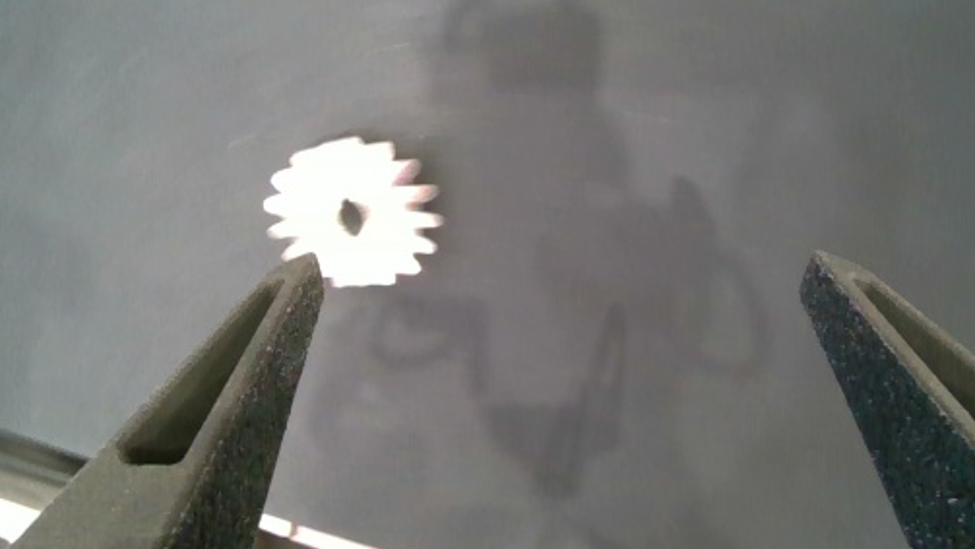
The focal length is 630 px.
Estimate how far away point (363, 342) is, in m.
0.256
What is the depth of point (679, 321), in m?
0.249
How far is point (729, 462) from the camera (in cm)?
27.6
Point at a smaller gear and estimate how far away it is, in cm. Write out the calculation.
Pixel: (347, 200)
Edge pixels: (349, 138), (355, 283)
Span in pixels = sqrt((355 - 349)^2 + (283 - 138)^2) = 145 px
Actual span: about 4.8 cm
Distance from the camera = focal length * actual span / span in pixels = 630 * 4.8 / 145 = 20.9 cm
